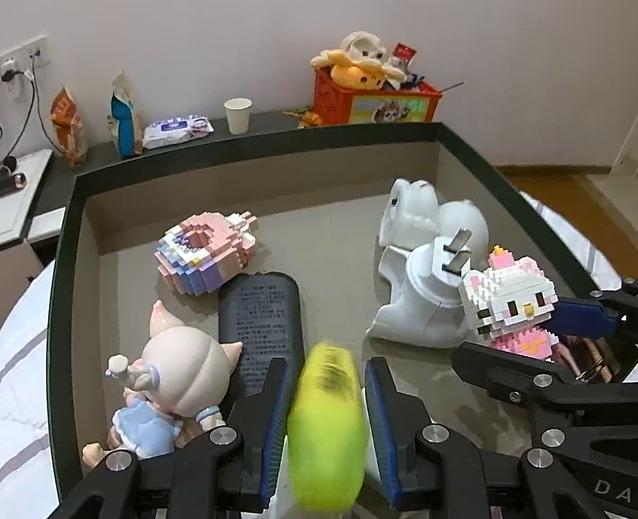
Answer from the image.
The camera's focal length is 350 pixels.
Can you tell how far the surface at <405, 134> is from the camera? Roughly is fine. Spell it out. Twenty-six centimetres
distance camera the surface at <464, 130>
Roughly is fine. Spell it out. One hundred forty centimetres
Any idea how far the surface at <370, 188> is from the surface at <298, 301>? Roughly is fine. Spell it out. Thirteen centimetres
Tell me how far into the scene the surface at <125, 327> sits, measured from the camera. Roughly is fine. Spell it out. Eighteen centimetres
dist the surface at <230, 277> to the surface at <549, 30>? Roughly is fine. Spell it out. One hundred seventy-two centimetres
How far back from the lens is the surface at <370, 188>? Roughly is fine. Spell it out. Twenty-eight centimetres
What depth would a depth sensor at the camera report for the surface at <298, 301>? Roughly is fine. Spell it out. Nineteen centimetres
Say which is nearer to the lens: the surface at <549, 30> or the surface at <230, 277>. The surface at <230, 277>
